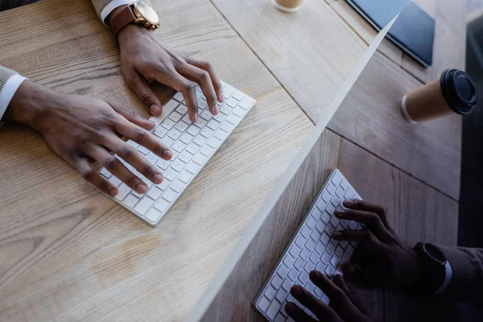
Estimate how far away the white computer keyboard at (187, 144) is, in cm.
58.9
